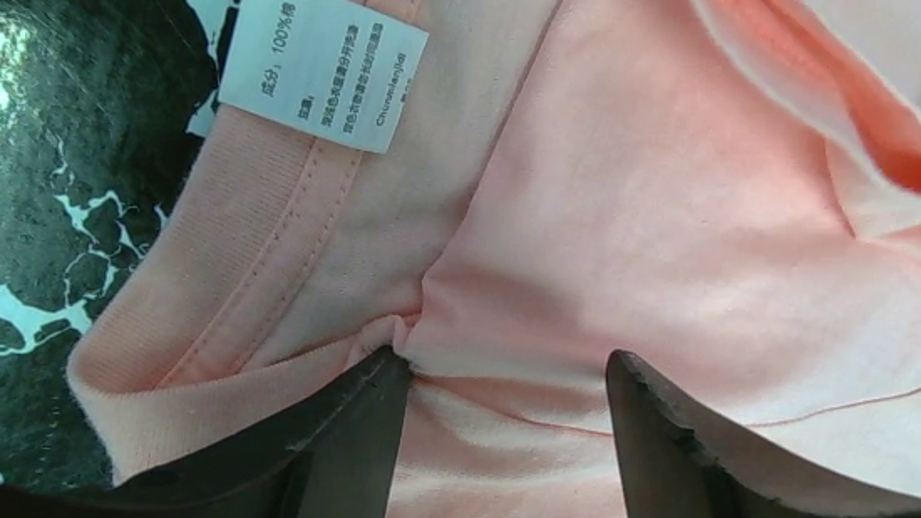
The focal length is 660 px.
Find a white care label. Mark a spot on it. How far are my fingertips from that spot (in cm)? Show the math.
Where the fingertips would meet: at (501, 371), depth ~ 14.9 cm
White care label: at (324, 59), depth ~ 12.3 cm
Forward = object depth - fingertip depth = 12.3 - 14.9 = -2.6 cm
Right of the fingertips ~ -3.3 cm
Down from the fingertips ~ -6.2 cm
Total distance = sqrt(forward**2 + right**2 + down**2) = sqrt((-2.6)**2 + (-3.3)**2 + (-6.2)**2) = 7.5 cm
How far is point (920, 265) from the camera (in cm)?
21.8
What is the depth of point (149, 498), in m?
0.064
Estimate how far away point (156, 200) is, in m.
0.122
